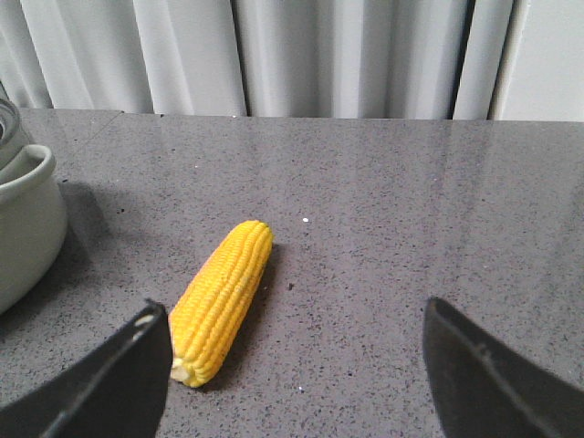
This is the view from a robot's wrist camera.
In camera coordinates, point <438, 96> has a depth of 64.6 cm.
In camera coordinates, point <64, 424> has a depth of 6.7 cm.
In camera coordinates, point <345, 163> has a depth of 55.9 cm.
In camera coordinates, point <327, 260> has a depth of 41.9 cm.
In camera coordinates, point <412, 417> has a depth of 29.5 cm.
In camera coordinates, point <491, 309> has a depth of 36.3 cm.
